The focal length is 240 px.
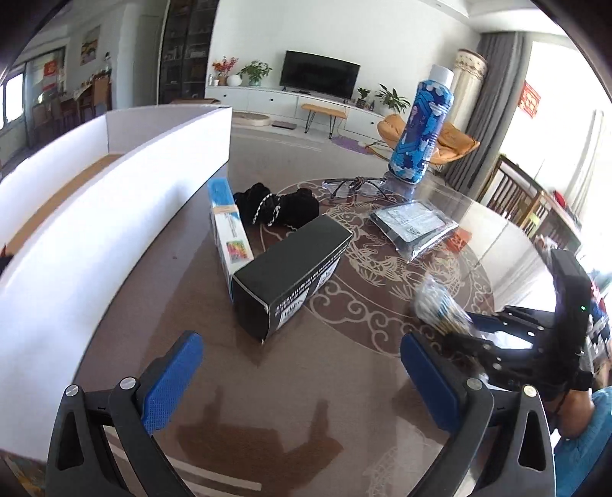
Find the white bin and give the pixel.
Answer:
(95,213)

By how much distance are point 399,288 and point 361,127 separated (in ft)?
9.007

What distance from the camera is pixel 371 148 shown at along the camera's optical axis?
2.295 metres

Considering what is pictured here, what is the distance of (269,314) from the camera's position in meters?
0.139

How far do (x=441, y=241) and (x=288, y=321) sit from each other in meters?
0.295

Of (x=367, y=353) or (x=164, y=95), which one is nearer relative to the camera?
(x=367, y=353)

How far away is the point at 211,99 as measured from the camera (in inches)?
83.92

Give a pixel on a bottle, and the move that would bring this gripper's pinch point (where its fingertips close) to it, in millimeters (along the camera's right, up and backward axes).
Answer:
(419,129), offset (248, 319, -258)

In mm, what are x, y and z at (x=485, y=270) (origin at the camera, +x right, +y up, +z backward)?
(324, -8, -320)

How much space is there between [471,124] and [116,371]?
3203 millimetres

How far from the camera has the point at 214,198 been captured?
214 millimetres

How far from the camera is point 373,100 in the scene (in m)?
2.261

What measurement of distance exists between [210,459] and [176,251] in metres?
0.190

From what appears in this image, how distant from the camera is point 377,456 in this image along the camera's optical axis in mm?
124

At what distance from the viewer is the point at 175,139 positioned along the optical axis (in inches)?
7.71

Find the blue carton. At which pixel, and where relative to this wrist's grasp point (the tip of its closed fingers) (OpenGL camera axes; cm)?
[229,233], offset (-5.8, 6.1, -5.6)

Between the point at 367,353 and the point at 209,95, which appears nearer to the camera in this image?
the point at 367,353

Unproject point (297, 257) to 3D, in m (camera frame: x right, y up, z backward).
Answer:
(-0.002, 0.005, -0.160)

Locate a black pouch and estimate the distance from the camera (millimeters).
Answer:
[275,208], 243 millimeters

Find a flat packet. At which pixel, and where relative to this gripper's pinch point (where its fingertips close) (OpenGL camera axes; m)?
(414, 226), offset (0.172, 0.094, -0.192)

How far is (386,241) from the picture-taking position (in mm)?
299

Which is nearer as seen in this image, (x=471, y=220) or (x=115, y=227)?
(x=115, y=227)

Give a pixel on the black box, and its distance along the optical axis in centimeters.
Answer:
[290, 275], 15.0 centimeters
